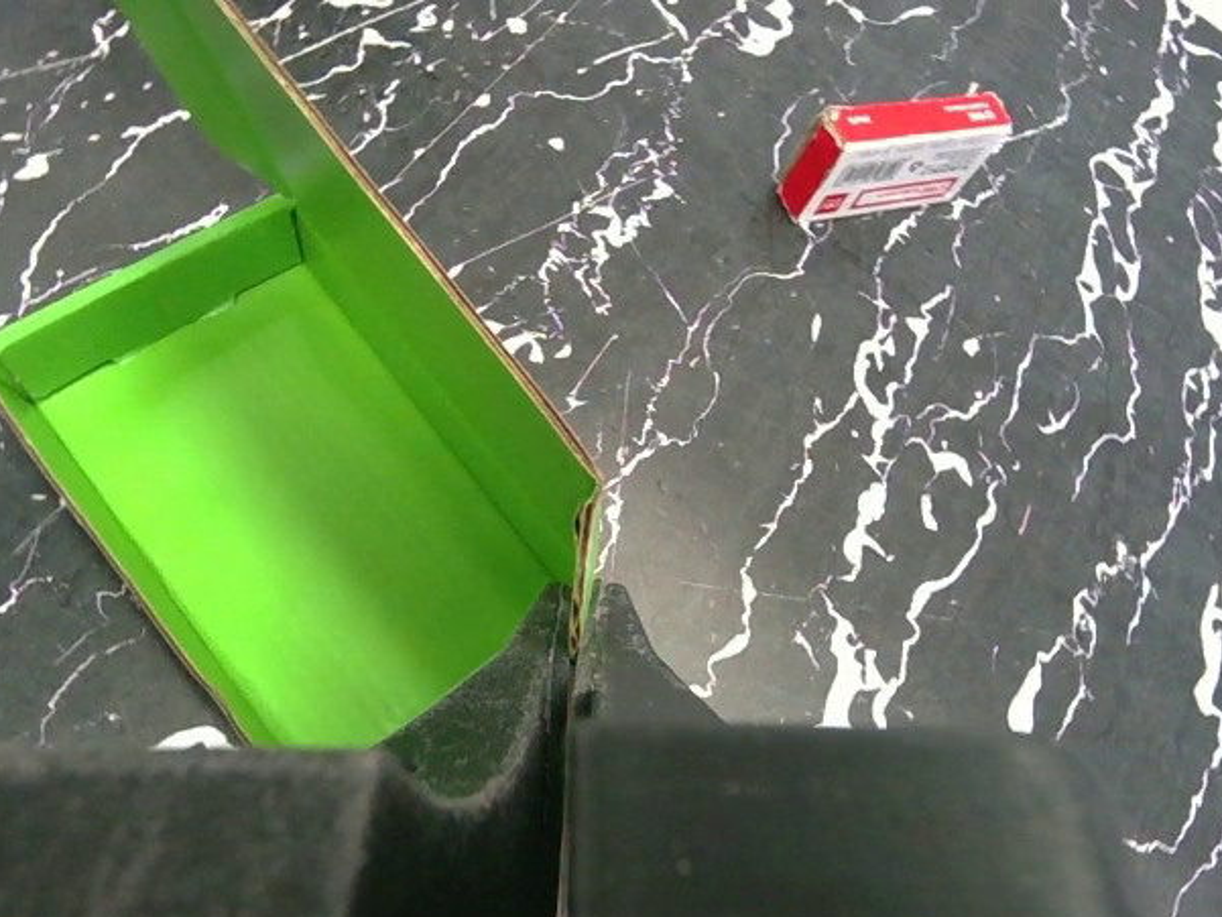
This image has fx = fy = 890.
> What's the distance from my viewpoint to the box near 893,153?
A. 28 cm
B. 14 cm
A
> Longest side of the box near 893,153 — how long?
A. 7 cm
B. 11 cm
A
